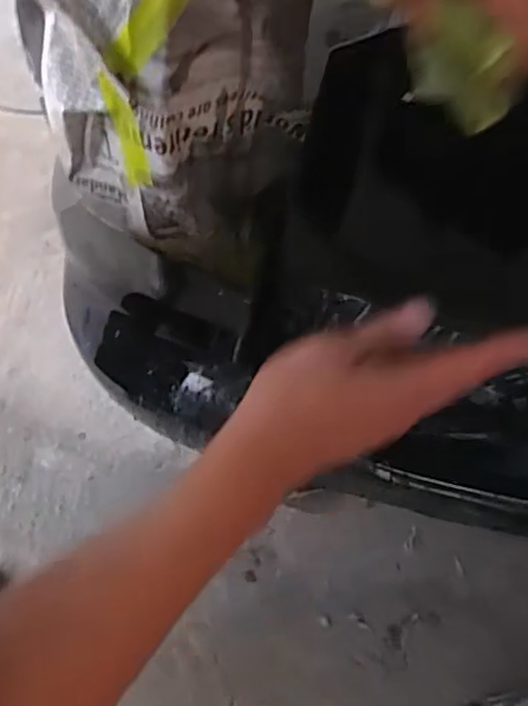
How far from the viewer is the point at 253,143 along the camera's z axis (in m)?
0.43

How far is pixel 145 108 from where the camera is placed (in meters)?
0.35

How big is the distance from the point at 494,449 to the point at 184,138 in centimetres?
48.9

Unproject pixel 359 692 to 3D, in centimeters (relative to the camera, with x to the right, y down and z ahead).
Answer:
(16.1, 58.3, 120.4)

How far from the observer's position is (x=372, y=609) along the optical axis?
127.3 cm

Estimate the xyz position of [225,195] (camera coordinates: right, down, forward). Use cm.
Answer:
(-2.7, -10.6, 45.0)

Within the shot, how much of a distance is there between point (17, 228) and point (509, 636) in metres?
1.29

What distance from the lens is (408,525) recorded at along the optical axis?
1276mm

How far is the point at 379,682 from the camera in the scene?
3.961 feet

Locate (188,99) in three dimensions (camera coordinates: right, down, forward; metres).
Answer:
(-0.042, -0.136, 0.358)

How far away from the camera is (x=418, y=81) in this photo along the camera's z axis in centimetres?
30.5

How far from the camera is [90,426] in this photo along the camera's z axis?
1.33 meters

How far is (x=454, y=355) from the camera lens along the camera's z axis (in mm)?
338

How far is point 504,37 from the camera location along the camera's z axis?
250 millimetres
